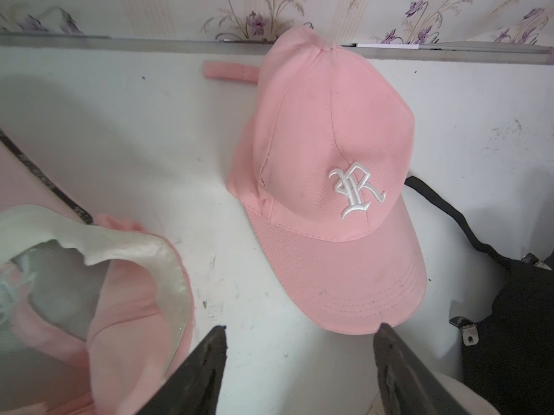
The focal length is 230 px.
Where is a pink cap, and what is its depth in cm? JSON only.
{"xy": [319, 165], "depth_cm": 19.5}
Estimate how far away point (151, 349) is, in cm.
12.5
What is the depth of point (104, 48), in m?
0.22
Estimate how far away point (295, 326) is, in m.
0.22
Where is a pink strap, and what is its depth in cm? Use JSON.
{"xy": [215, 70], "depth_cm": 23.9}
